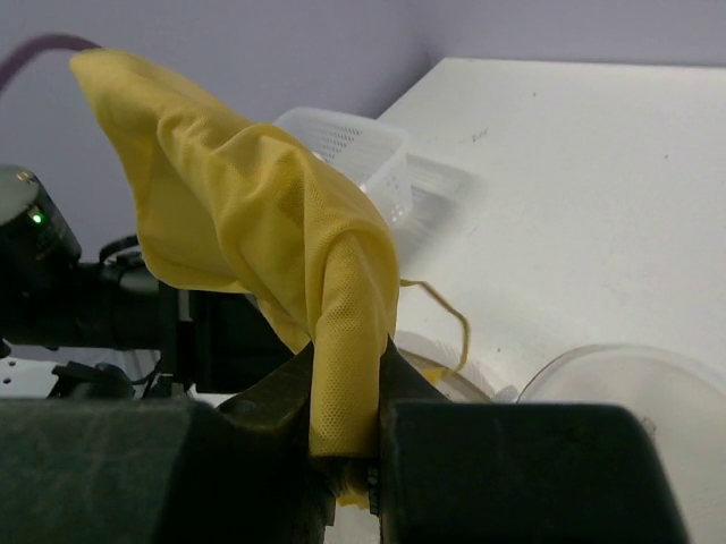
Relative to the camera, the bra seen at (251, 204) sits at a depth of one hundred four millimetres.
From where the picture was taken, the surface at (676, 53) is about five hundred twenty-four millimetres away.
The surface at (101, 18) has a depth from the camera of five hundred eighty-nine millimetres.
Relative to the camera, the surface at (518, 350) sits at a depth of three hundred ninety-nine millimetres.
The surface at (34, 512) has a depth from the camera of twenty-nine millimetres.
